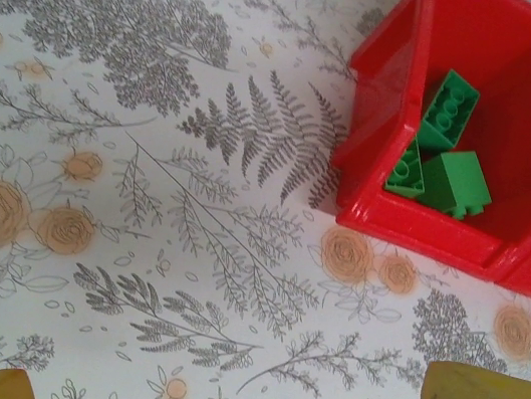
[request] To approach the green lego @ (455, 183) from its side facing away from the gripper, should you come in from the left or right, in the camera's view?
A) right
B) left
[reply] A
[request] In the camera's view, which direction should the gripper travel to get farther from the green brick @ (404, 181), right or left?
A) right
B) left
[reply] B
